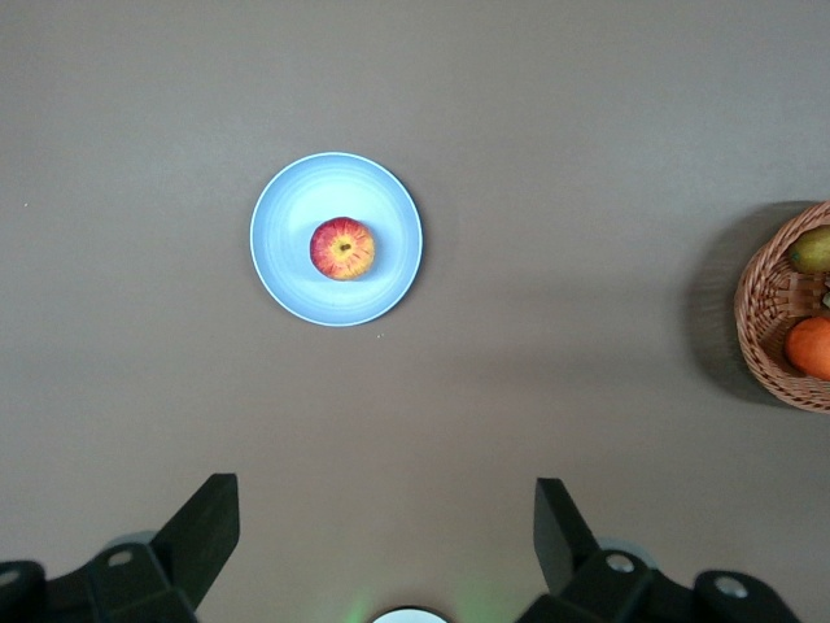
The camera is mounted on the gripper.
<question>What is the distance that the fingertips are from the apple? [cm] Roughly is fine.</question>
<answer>41</answer>
